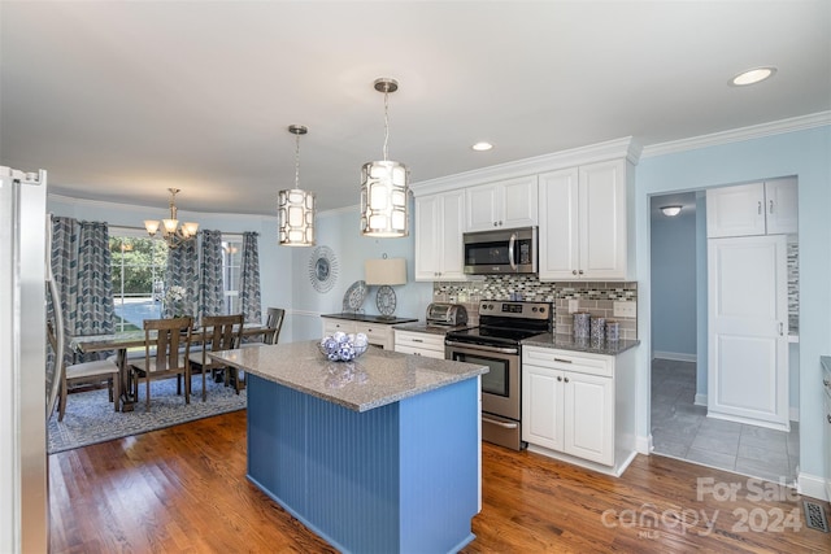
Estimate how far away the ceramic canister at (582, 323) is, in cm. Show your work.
Edges: (581, 312), (581, 338)
Actual size ≈ 22.4 cm
Size in the image = 338 - 312 = 26 px
Focal length ≈ 420 px
Depth = focal length * actual size / size in the image = 420 * 22.4 / 26 = 361.8 cm
